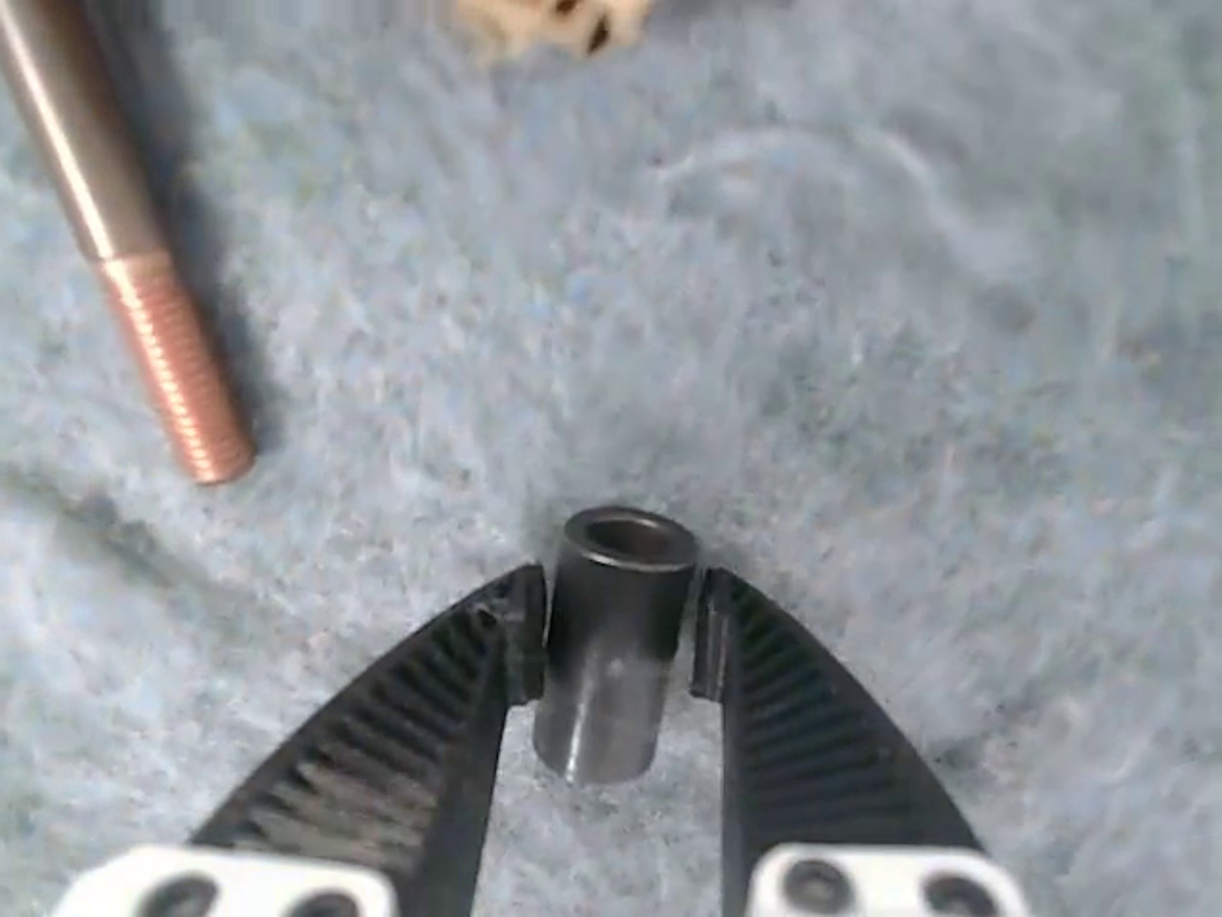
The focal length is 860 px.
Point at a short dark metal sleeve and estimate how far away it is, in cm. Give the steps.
Location: (615, 677)
Endpoints: (577, 784), (642, 511)
Span in pixels = √((642 − 577)² + (784 − 511)²) = 281 px
Physical span ≈ 3.9 cm
Depth = focal length × physical span / span in pixels = 860 × 3.9 / 281 = 11.9 cm
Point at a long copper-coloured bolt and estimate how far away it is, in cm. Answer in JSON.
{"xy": [121, 251], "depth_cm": 10.2}
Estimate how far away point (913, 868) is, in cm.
7.6
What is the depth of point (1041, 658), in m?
0.133
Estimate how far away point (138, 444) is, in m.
0.118
